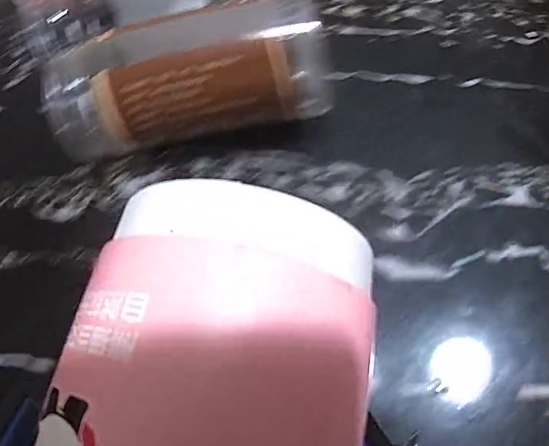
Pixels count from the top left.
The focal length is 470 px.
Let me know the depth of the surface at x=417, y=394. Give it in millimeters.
approximately 178 mm
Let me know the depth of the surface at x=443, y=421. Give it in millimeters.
approximately 172 mm
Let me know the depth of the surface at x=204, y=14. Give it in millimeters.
approximately 189 mm
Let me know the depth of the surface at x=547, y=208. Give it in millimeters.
approximately 203 mm
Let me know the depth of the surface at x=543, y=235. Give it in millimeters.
approximately 198 mm
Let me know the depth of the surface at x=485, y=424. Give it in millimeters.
approximately 169 mm
